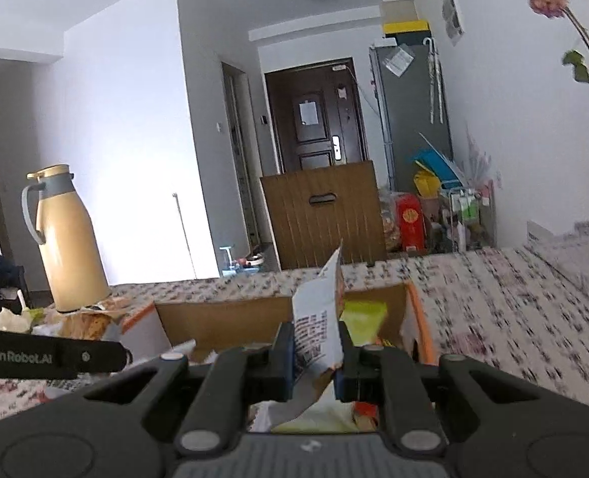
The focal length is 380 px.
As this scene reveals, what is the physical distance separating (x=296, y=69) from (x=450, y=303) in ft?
15.371

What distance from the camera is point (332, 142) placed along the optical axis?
4.748m

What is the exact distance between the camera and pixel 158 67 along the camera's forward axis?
2695mm

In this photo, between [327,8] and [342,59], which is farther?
[342,59]

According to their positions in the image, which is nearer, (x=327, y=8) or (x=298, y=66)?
(x=327, y=8)

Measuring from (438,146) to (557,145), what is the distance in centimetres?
194.3

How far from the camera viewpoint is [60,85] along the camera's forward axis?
2.897 meters

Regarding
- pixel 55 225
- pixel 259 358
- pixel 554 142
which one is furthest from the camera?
pixel 554 142

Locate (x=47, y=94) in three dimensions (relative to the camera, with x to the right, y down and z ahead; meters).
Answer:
(-2.480, -1.431, 2.945)

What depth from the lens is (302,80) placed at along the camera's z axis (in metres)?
4.605

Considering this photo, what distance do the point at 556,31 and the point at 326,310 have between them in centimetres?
122.2

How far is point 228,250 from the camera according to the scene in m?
3.121

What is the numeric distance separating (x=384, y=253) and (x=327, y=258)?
200 mm

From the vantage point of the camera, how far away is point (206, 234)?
296.7cm

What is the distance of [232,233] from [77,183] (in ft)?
5.177

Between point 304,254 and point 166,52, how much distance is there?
235.5 cm

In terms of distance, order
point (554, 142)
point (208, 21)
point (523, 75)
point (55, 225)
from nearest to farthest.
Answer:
point (55, 225), point (554, 142), point (523, 75), point (208, 21)

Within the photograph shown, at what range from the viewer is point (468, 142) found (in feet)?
7.390

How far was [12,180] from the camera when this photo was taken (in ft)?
10.648

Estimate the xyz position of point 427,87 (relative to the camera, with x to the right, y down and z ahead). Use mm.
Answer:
(1071, -1244, 2753)

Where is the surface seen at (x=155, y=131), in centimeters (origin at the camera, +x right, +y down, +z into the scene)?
(-114.0, -87.1, 282.8)

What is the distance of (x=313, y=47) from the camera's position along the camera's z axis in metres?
4.404

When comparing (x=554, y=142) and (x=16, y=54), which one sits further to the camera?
(x=16, y=54)
